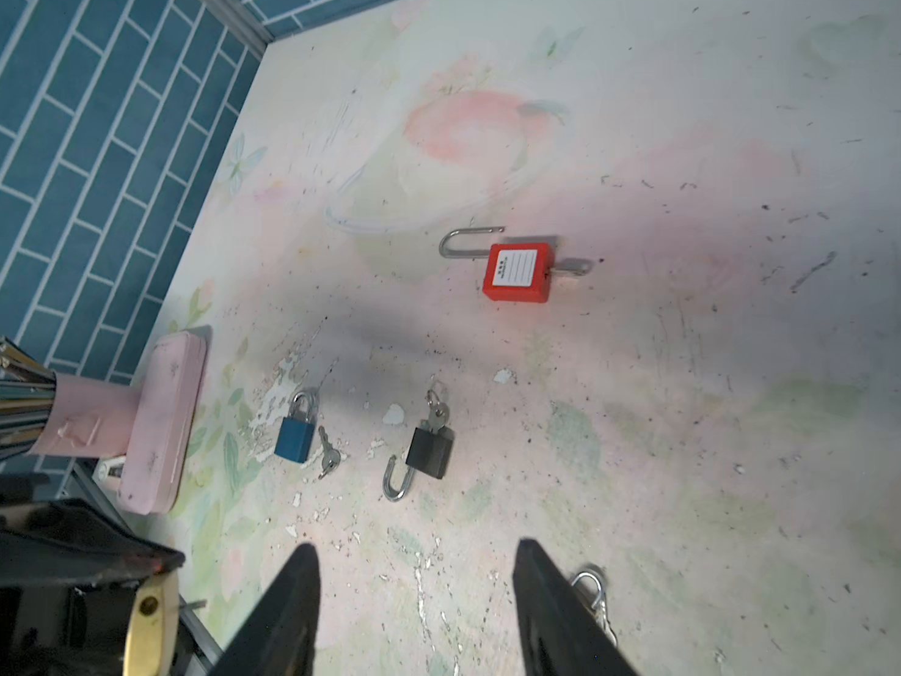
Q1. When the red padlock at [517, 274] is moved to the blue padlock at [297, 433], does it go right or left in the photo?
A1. left

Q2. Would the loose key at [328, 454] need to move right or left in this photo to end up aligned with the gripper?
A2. right

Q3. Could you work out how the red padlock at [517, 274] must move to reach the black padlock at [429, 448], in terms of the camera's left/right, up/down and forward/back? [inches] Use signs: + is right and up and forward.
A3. -2.6, -4.9, 0.4

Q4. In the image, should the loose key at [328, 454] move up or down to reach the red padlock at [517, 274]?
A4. up

